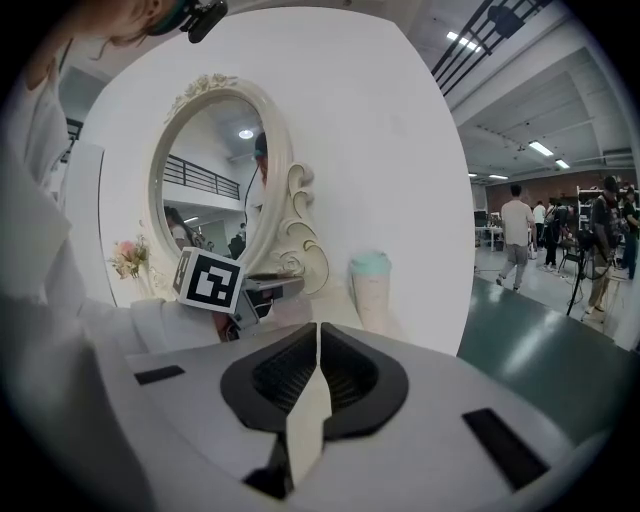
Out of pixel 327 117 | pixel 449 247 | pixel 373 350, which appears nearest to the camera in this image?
pixel 373 350

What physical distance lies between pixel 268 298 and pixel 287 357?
147 mm

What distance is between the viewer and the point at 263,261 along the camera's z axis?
0.35 m

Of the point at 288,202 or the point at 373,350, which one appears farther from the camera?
the point at 288,202

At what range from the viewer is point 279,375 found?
0.201 ft

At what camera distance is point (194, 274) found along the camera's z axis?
12.7cm

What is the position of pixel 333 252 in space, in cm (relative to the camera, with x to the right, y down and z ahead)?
(3.0, -0.1, 35.3)

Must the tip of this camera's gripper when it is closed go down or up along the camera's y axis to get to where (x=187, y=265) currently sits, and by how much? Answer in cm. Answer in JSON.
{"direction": "up", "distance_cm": 4.0}

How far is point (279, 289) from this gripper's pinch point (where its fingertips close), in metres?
0.12

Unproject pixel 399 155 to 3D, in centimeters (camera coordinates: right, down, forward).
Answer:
(20.2, -25.0, 32.3)

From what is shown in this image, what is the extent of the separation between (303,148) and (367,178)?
0.17 meters

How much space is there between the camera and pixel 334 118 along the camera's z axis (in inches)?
11.89

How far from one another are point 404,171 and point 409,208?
9.7 centimetres

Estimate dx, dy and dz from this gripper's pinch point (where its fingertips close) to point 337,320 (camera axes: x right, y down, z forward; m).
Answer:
(0.040, 0.082, 0.178)

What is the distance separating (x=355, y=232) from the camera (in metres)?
0.35

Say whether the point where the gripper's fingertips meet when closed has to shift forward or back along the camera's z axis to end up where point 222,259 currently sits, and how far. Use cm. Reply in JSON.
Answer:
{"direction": "forward", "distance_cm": 4.2}

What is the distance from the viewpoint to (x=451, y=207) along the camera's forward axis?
13.81 inches

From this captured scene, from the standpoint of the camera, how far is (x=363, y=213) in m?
0.34

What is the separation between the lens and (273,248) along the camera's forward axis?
0.34 m

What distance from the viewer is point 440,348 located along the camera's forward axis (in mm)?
406

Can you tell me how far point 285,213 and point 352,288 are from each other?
236mm

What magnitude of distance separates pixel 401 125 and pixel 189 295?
559mm

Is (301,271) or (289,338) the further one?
(301,271)

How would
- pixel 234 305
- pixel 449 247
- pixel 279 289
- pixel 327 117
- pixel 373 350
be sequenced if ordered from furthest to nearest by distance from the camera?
pixel 449 247
pixel 327 117
pixel 279 289
pixel 234 305
pixel 373 350

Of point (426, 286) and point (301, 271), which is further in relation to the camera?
point (426, 286)

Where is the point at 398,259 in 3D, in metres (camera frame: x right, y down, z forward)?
(0.199, 0.017, 0.362)

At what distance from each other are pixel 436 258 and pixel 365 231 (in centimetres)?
23.4
